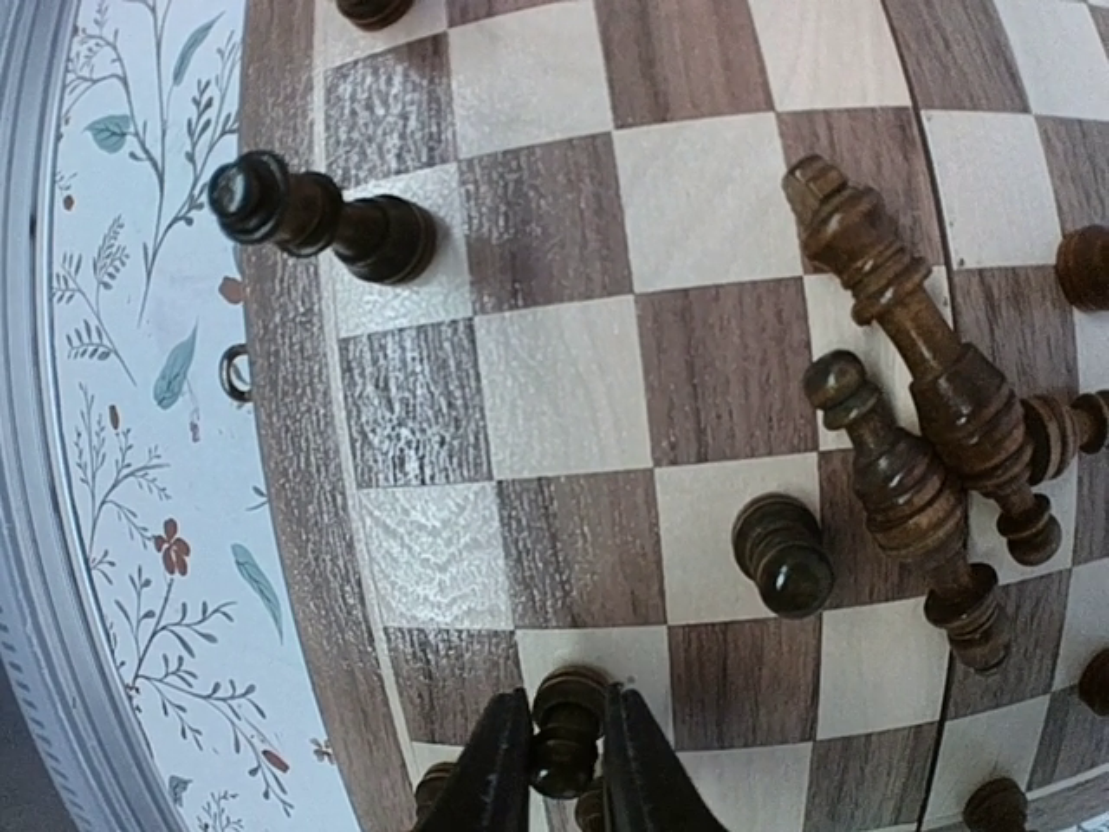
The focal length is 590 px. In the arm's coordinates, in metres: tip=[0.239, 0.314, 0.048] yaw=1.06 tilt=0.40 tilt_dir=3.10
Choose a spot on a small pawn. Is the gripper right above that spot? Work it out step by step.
Small pawn: pixel (771, 559)
Where the gripper would land: (565, 714)
Error right in the image ≈ 0.031 m
Error up in the image ≈ 0.032 m
Image right, in the arm's axes = (cos(yaw), sin(yaw)) = (cos(1.06), sin(1.06)) = (0.489, 0.872)
Image up, in the arm's axes = (-sin(yaw), cos(yaw)) = (-0.872, 0.489)
Move = error right × image right + error up × image up = 0.031 × (0.489, 0.872) + 0.032 × (-0.872, 0.489) = (-0.013, 0.043) m
New position = tip + move = (0.239, 0.314) + (-0.013, 0.043) = (0.226, 0.357) m
Length of the move = √((-0.013)² + 0.043²) = 0.045 m
Lined up (within 0.02 m)? 0.045 ≥ 0.02, so no
